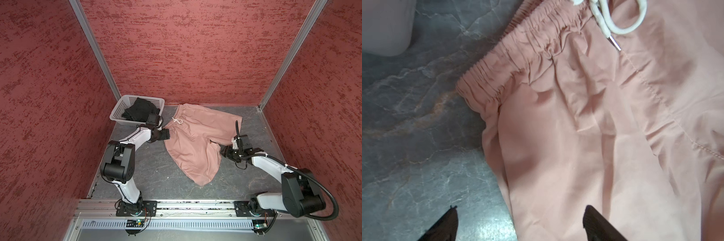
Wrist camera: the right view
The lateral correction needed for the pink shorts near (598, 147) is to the right.
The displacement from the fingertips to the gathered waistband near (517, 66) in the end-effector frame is 0.1 cm left, 7.4 cm up and 8.3 cm forward.
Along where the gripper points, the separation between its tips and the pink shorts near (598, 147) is 6.5 cm.
